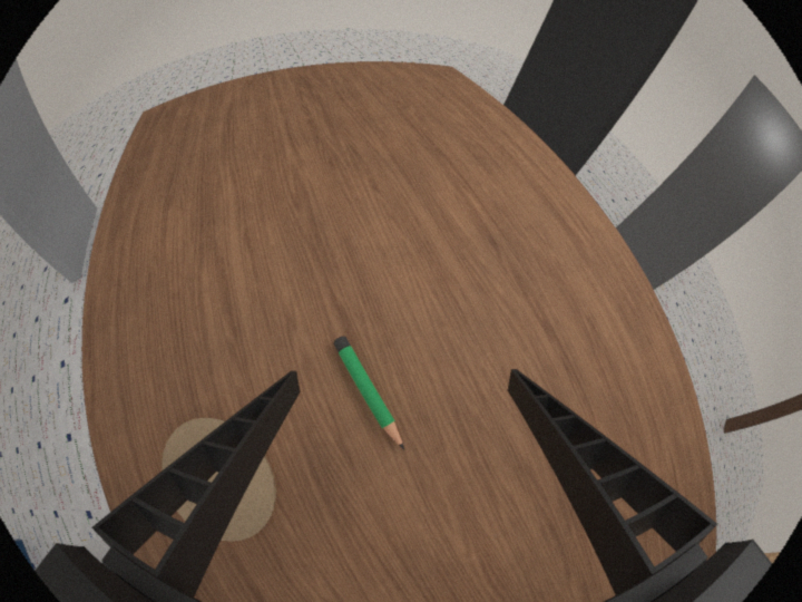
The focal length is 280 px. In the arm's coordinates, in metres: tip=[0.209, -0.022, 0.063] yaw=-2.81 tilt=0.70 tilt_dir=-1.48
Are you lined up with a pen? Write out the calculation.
Pen: at (367, 388)
Where the gripper would land if it went straight down: (382, 399)
Error right in the picture ≈ -0.012 m
Error up in the picture ≈ 0.005 m
Picture right, in the arm's axes = (cos(yaw), sin(yaw)) = (cos(-2.81), sin(-2.81)) = (-0.946, -0.326)
Picture up, in the arm's axes = (-sin(yaw), cos(yaw)) = (0.326, -0.946)
Move = error right × picture right + error up × picture up = -0.012 × (-0.946, -0.326) + 0.005 × (0.326, -0.946) = (0.013, -0.001) m
Target = tip + move = (0.209, -0.022) + (0.013, -0.001) = (0.222, -0.023) m
Distance to move = √(0.013² + (-0.001)²) = 0.013 m
Lined up (within 0.02 m)? 0.013 < 0.02, so yes
